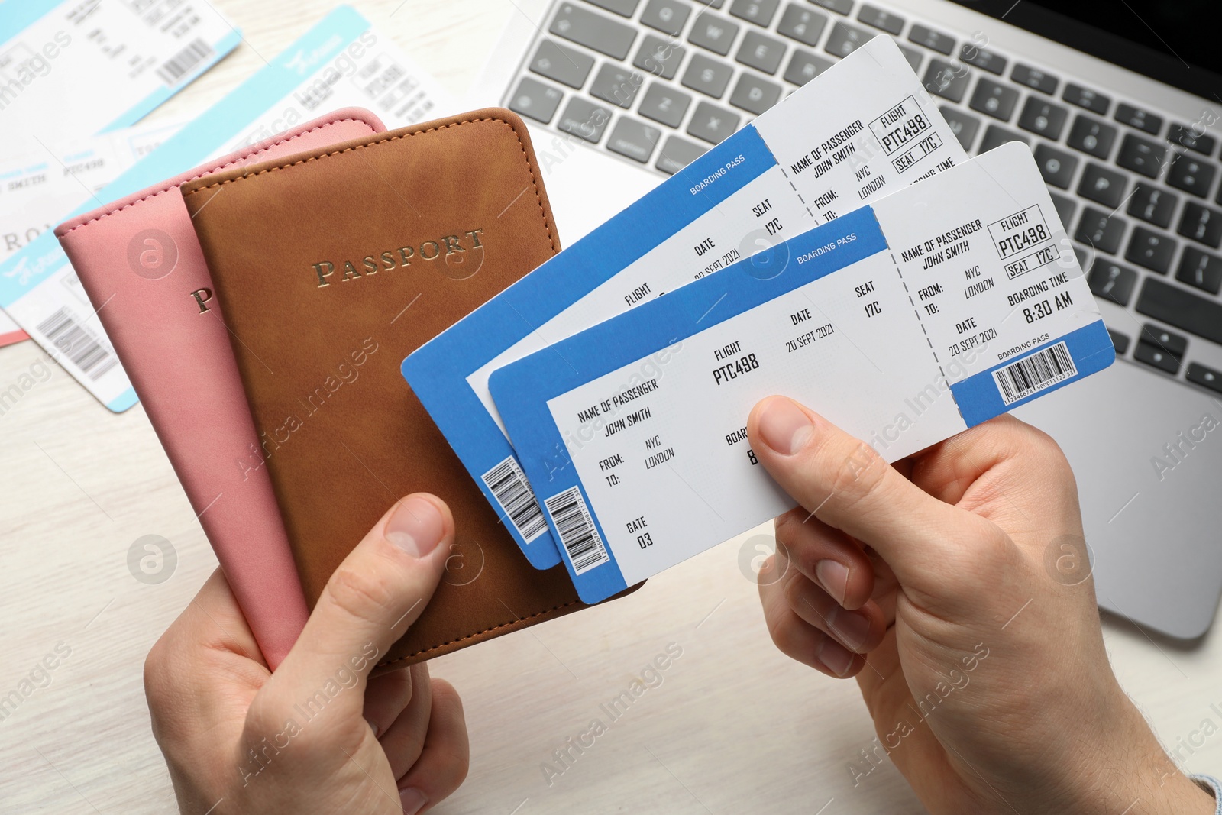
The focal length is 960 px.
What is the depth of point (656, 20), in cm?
35.0
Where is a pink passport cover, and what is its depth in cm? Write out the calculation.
Position in the image: (202, 373)
Endpoints: (163, 182), (270, 661)
Size in the image = sqrt((270 - 163)**2 + (661 - 182)**2) = 491 px
Real size ~ 14.3 cm
Distance from the camera = focal length * real size / size in the image = 960 * 14.3 / 491 = 28.0 cm
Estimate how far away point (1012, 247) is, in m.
0.271
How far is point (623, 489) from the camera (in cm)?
27.1
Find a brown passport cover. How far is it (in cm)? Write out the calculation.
Position in the image: (353, 329)
Endpoints: (353, 143), (421, 656)
Size in the image = sqrt((421 - 353)**2 + (656 - 143)**2) = 517 px
Real size ~ 14.7 cm
Distance from the camera = focal length * real size / size in the image = 960 * 14.7 / 517 = 27.3 cm
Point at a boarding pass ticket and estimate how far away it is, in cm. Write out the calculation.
Position in the image: (814, 338)
Endpoints: (535, 485), (1068, 240)
Size in the image = sqrt((1068 - 535)**2 + (485 - 240)**2) = 587 px
Real size ~ 16.4 cm
Distance from the camera = focal length * real size / size in the image = 960 * 16.4 / 587 = 26.8 cm
